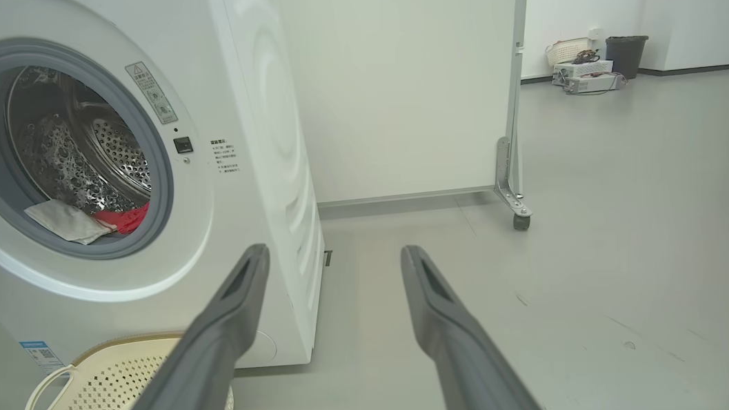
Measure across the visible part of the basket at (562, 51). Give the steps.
Real span: about 33.4 cm
Edges: (546, 56), (591, 44)
Span in pixels = sqrt((591 - 546)^2 + (56 - 44)^2) = 47 px
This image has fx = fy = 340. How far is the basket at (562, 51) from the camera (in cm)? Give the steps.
Distance = focal length * real span / span in pixels = 340 * 33.4 / 47 = 241.6 cm
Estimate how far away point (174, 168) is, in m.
0.465
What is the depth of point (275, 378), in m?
0.632
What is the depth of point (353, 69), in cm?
90.6
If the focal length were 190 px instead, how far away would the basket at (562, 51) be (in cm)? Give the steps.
Distance = focal length * real span / span in pixels = 190 * 33.4 / 47 = 135.0 cm
